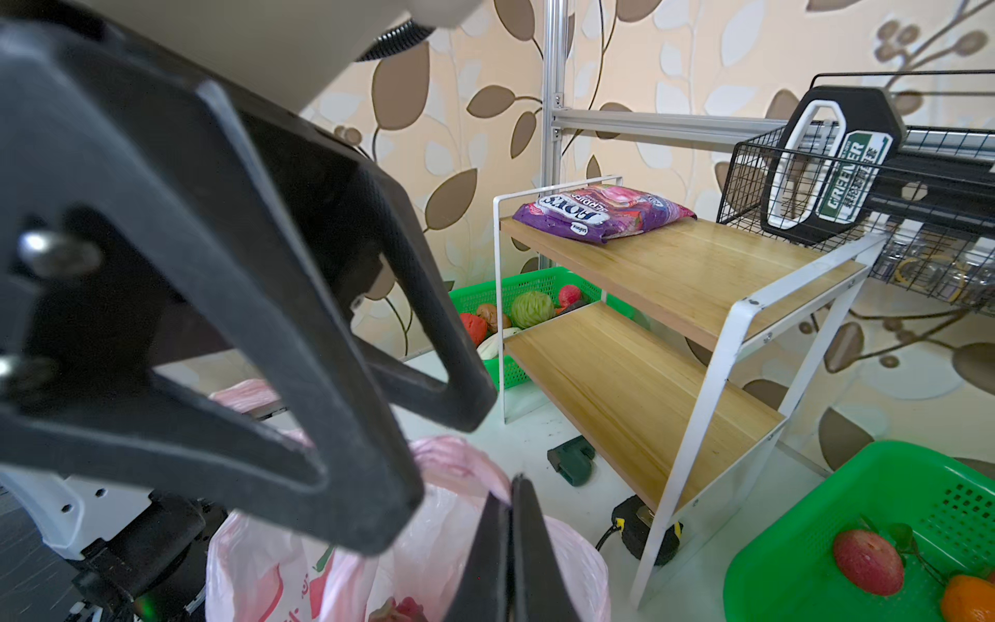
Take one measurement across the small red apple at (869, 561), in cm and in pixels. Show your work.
Physical size ≈ 5.5 cm
Edges: (853, 583), (885, 540)
Apparent size = sqrt((885 - 853)^2 + (583 - 540)^2) = 54 px
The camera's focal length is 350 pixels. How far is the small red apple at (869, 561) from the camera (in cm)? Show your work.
Distance = focal length * physical size / apparent size = 350 * 5.5 / 54 = 35.6 cm
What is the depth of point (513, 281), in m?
0.82
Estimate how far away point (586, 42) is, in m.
0.68
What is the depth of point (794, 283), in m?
0.22
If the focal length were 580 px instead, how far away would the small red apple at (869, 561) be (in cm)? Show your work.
Distance = focal length * physical size / apparent size = 580 * 5.5 / 54 = 59.1 cm
